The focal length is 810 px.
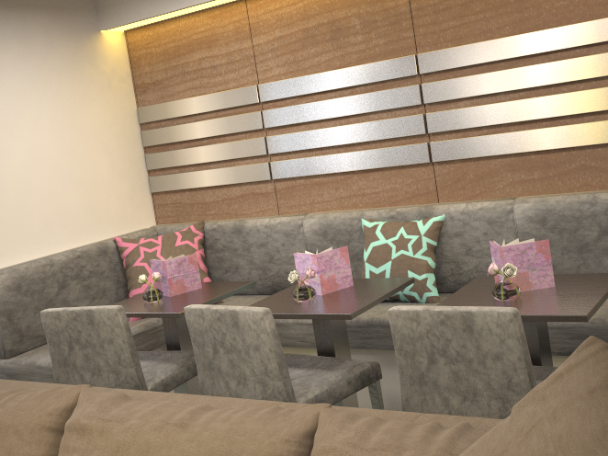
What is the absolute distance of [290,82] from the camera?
4.05 meters

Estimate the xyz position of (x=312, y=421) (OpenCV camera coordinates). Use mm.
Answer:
(19, 432, 1857)

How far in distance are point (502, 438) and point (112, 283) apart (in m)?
3.13

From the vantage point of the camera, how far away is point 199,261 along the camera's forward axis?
4.19 metres

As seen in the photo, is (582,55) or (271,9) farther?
(271,9)

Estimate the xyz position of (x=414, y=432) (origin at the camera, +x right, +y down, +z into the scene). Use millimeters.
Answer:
(225, 415, 1696)

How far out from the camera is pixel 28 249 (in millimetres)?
3997

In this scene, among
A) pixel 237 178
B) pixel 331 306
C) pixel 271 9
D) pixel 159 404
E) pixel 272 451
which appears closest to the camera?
pixel 272 451

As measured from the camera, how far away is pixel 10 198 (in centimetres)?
392

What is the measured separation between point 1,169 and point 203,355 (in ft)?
5.68

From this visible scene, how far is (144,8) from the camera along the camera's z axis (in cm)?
425

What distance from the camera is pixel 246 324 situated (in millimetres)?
2578

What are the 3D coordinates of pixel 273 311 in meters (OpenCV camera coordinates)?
(-0.11, 0.30, 2.95)

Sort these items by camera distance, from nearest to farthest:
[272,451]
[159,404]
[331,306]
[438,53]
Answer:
[272,451] → [159,404] → [331,306] → [438,53]

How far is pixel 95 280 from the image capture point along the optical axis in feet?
13.5

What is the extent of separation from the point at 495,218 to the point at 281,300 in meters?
1.01

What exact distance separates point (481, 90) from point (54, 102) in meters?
2.17

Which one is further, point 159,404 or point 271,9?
point 271,9

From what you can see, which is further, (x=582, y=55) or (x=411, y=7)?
(x=411, y=7)

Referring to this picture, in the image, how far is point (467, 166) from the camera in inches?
144

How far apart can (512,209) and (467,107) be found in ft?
1.69

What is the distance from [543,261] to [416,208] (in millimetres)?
1045

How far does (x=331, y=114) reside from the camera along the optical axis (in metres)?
3.96
